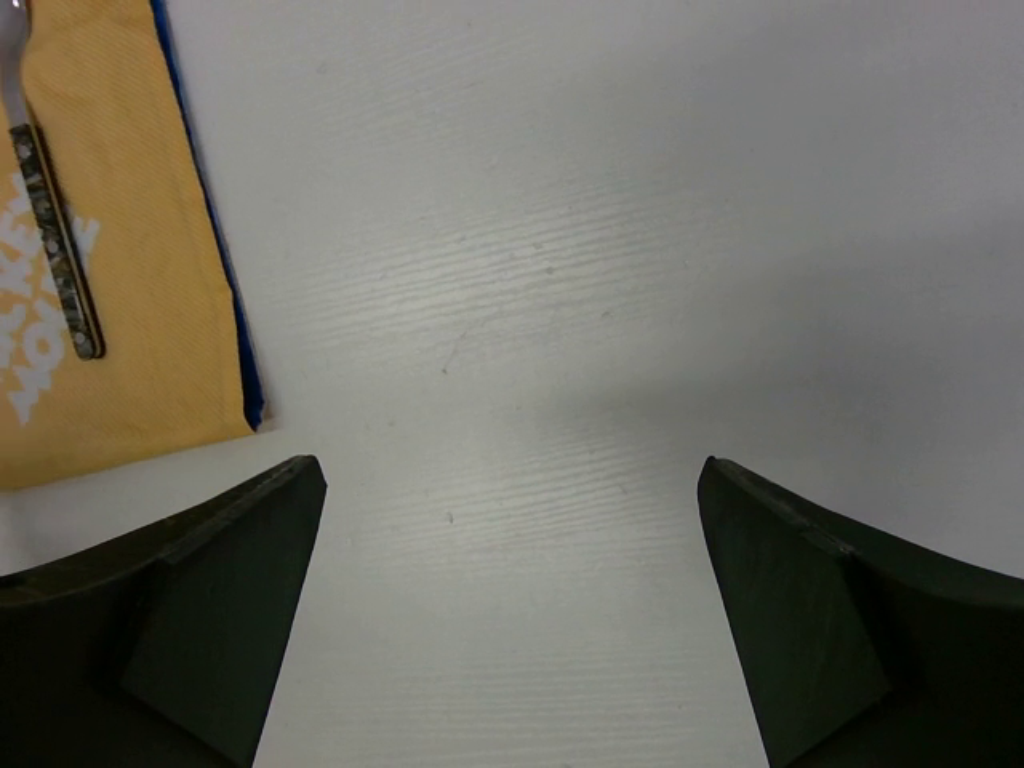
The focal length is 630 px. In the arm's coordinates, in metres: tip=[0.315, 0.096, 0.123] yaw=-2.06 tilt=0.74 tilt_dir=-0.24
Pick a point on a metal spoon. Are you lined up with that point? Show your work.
Metal spoon: at (29, 148)
Where the gripper would land, going straight down: (576, 390)
Offset right in the image ≈ -0.263 m
Offset up in the image ≈ 0.113 m
Image right, in the arm's axes = (cos(yaw), sin(yaw)) = (cos(-2.06), sin(-2.06)) = (-0.470, -0.883)
Image up, in the arm's axes = (-sin(yaw), cos(yaw)) = (0.883, -0.470)
Move = offset right * image right + offset up * image up = -0.263 * (-0.470, -0.883) + 0.113 * (0.883, -0.470) = (0.223, 0.179) m
New position = tip + move = (0.315, 0.096) + (0.223, 0.179) = (0.538, 0.275) m
Distance to move = sqrt(0.223^2 + 0.179^2) = 0.286 m
Lined up (within 0.02 m)? 0.286 >= 0.02, so no
